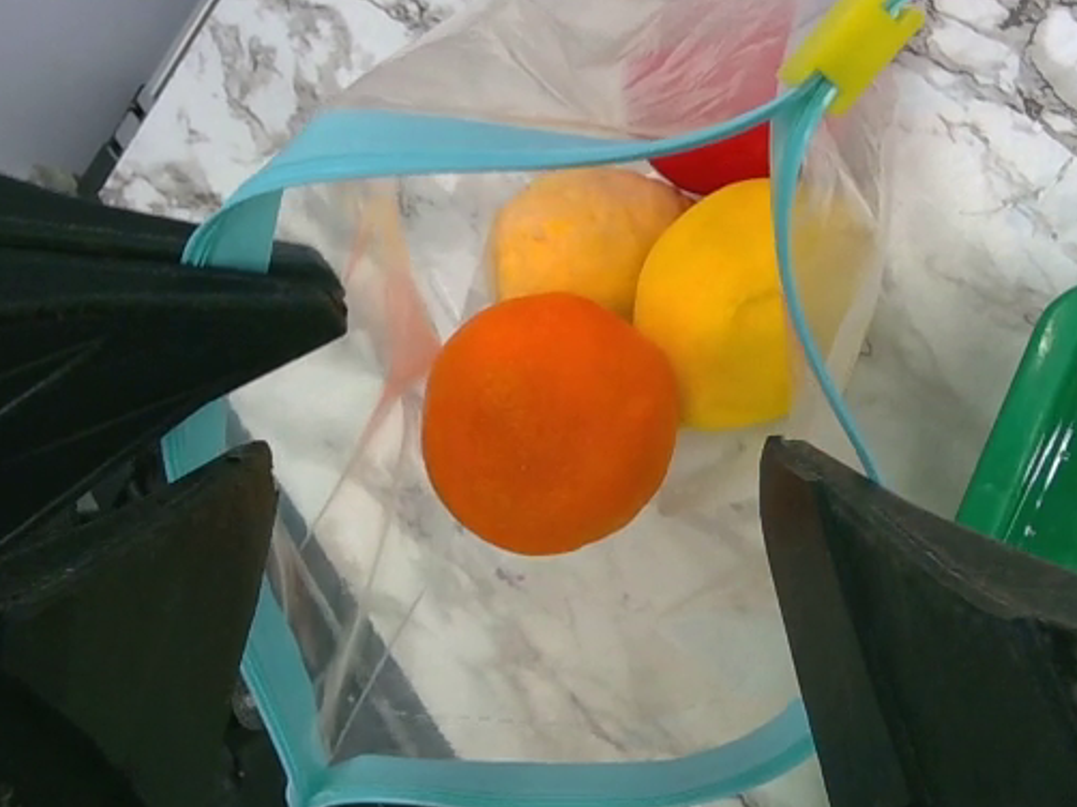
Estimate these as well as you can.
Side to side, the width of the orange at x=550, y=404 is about 3 inches.
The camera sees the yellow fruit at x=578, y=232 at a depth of 11 inches.
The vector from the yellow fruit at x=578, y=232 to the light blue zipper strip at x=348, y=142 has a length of 7 inches.
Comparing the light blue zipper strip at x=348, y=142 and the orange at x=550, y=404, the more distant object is the orange.
